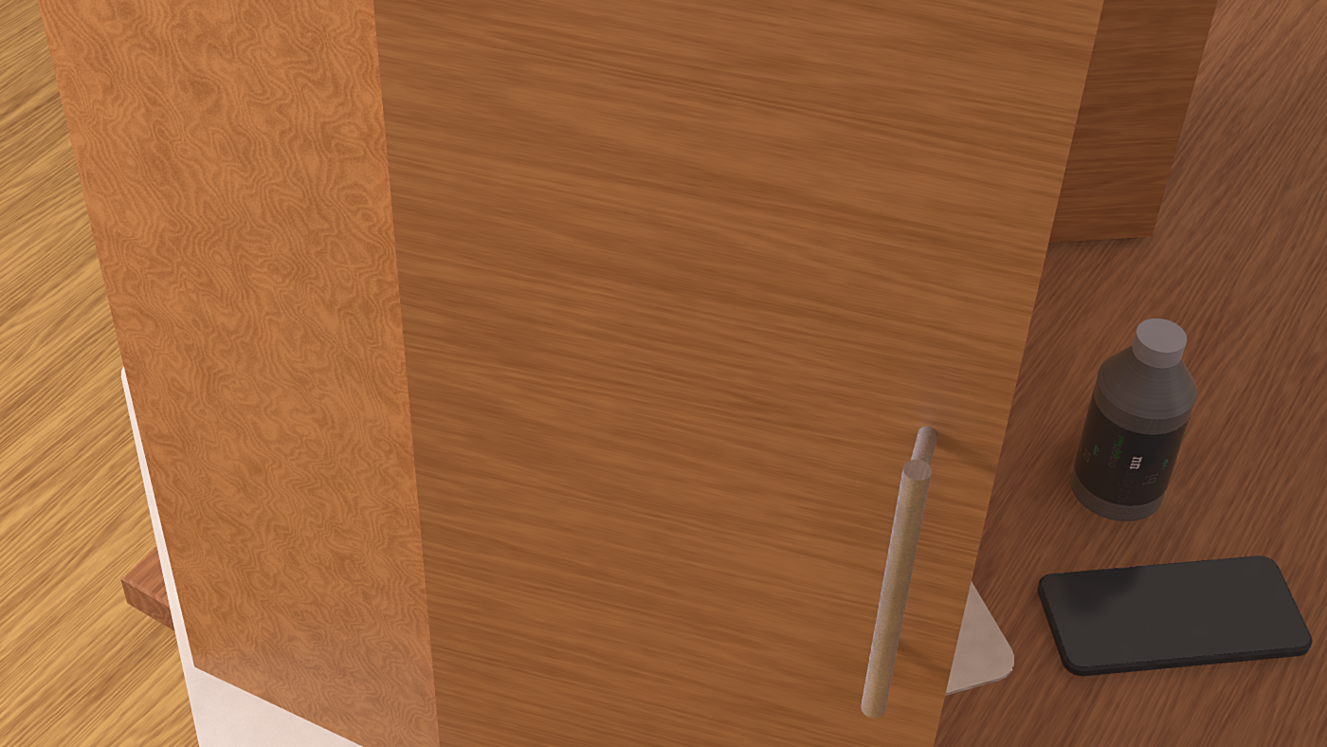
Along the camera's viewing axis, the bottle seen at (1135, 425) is 115.0 cm out.
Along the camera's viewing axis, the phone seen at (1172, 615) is 114.5 cm out.
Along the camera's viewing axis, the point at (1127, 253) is 139.8 cm out.
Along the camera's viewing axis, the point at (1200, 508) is 121.9 cm out.
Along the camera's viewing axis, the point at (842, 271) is 70.2 cm out.
